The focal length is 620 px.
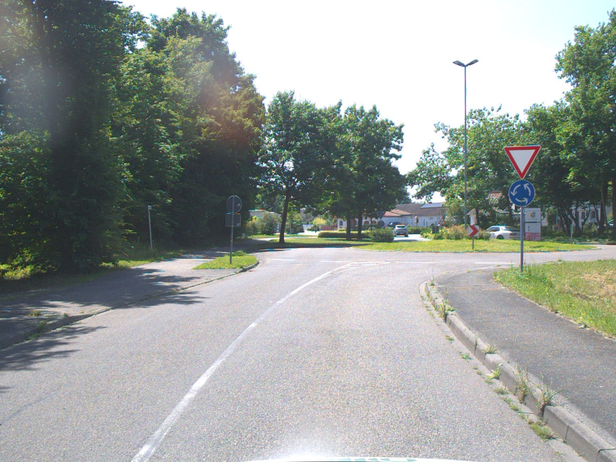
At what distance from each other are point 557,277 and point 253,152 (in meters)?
30.9

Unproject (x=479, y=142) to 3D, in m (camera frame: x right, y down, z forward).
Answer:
(15.03, -7.41, 53.88)

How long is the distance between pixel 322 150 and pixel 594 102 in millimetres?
19607

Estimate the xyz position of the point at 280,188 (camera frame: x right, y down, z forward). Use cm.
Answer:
(-203, -292, 4514)

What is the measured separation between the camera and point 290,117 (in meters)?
43.1

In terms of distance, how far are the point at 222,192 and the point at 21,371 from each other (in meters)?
31.9

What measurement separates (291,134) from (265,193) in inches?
290

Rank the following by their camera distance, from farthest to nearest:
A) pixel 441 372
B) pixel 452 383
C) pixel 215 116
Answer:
pixel 215 116, pixel 441 372, pixel 452 383

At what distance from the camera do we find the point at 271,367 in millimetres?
6718

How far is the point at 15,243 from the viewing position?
62.4ft

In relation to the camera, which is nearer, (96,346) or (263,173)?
(96,346)

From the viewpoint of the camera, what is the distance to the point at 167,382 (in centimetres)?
619

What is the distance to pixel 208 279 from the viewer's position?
18489mm

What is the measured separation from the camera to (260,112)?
149ft

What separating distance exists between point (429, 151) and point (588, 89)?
1677cm

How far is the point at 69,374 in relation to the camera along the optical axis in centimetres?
684

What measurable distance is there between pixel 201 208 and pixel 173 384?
30137mm

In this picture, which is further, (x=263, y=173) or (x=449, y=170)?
(x=449, y=170)

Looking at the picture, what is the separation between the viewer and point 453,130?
5876 cm

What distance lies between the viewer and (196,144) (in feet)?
114

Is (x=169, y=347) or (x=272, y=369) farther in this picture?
(x=169, y=347)

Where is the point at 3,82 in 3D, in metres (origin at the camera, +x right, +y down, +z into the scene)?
(-9.24, -4.30, 19.29)

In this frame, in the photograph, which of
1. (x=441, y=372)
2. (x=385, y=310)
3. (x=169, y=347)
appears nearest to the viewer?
(x=441, y=372)
